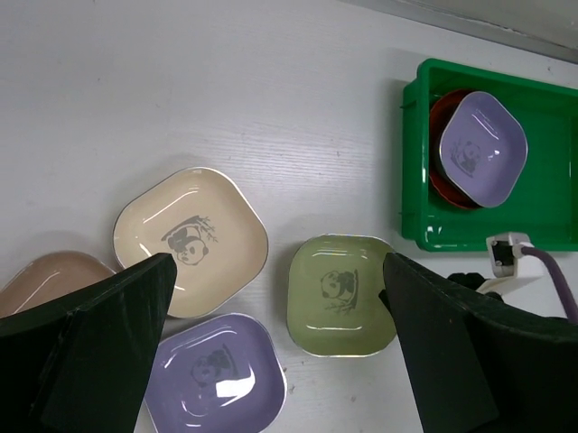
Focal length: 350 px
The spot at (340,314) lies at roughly 46cm from the camera.
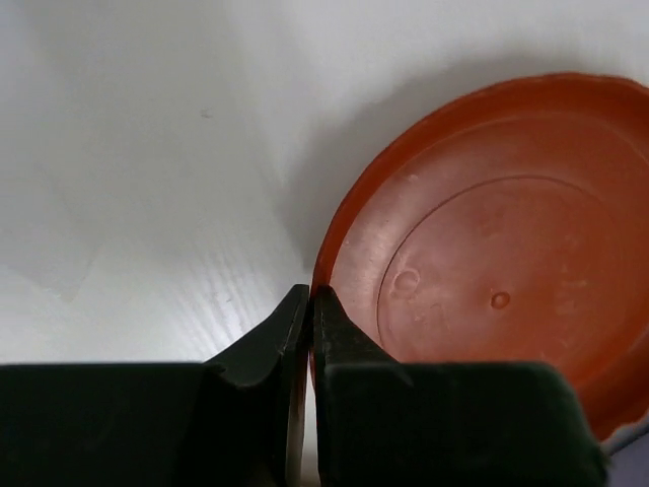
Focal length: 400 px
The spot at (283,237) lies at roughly 15cm from the camera.
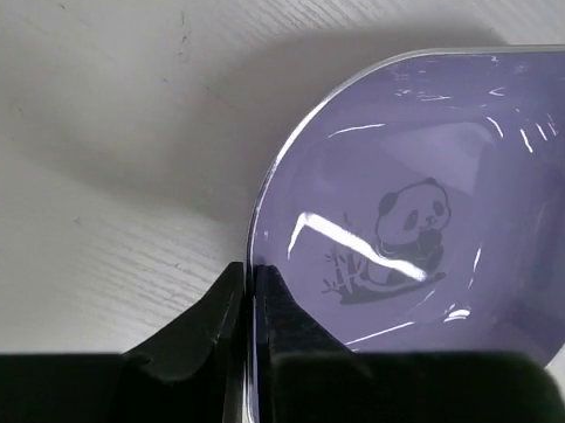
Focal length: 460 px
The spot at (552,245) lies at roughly 18cm from the camera.
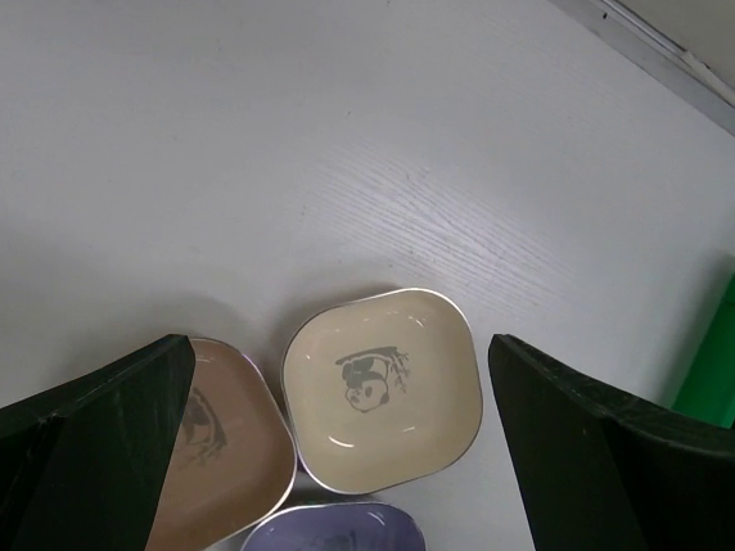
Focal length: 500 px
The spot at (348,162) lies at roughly 37cm from the camera.
